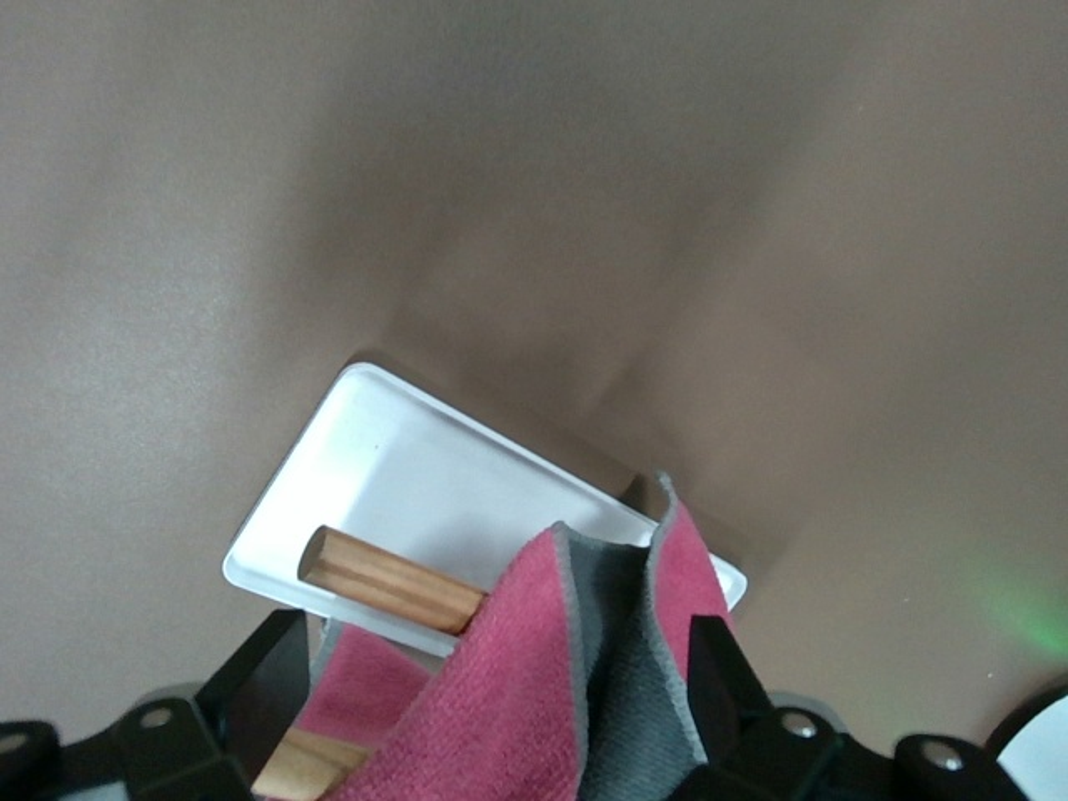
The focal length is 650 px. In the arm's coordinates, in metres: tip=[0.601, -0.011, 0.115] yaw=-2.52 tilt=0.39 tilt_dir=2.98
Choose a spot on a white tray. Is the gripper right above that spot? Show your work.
White tray: pixel (416, 484)
Where the gripper would land: (497, 649)
Error right in the picture ≈ -0.008 m
Error up in the picture ≈ -0.008 m (measured parallel to the ground, though from here the point appears above the landing spot)
Picture right, in the arm's axes = (cos(yaw), sin(yaw)) = (cos(-2.52), sin(-2.52)) = (-0.813, -0.582)
Picture up, in the arm's axes = (-sin(yaw), cos(yaw)) = (0.582, -0.813)
Move = error right × picture right + error up × picture up = -0.008 × (-0.813, -0.582) + (-0.008) × (0.582, -0.813) = (0.002, 0.011) m
New position = tip + move = (0.601, -0.011) + (0.002, 0.011) = (0.603, 0.000) m
Distance to move = √(0.002² + 0.011²) = 0.011 m
Lined up (within 0.02 m)? 0.011 < 0.02, so yes
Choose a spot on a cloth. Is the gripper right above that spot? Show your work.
Cloth: pixel (551, 668)
Where the gripper would land: (497, 649)
Error right in the picture ≈ 0.014 m
Error up in the picture ≈ -0.008 m
Picture right, in the arm's axes = (cos(yaw), sin(yaw)) = (cos(-2.52), sin(-2.52)) = (-0.813, -0.582)
Picture up, in the arm's axes = (-sin(yaw), cos(yaw)) = (0.582, -0.813)
Move = error right × picture right + error up × picture up = 0.014 × (-0.813, -0.582) + (-0.008) × (0.582, -0.813) = (-0.016, -0.002) m
New position = tip + move = (0.601, -0.011) + (-0.016, -0.002) = (0.585, -0.013) m
Distance to move = √((-0.016)² + (-0.002)²) = 0.016 m
Lined up (within 0.02 m)? 0.016 < 0.02, so yes
